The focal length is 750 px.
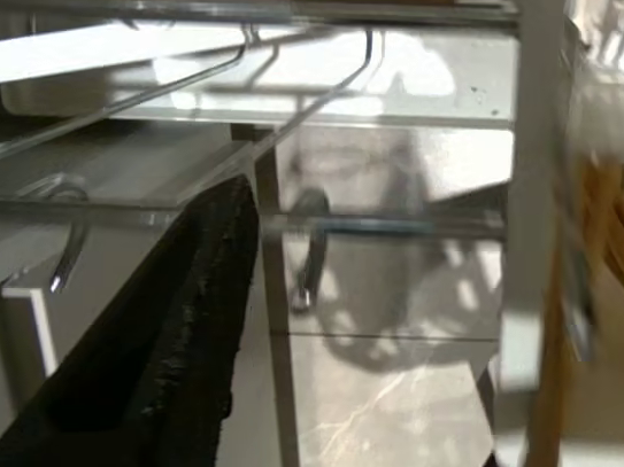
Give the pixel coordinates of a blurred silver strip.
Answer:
[578,292]

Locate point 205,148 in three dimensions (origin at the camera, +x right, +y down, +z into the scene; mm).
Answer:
(-89, -74, 680)

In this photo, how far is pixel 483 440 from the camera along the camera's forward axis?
867 millimetres

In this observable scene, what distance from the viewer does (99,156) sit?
0.61 metres

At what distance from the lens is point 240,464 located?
0.76 m

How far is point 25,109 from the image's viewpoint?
0.64 metres

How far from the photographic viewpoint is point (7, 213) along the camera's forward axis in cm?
42.0

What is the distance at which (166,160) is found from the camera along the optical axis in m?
0.64

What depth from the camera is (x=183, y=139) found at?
2.235 ft

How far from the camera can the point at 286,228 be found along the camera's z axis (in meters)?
0.86
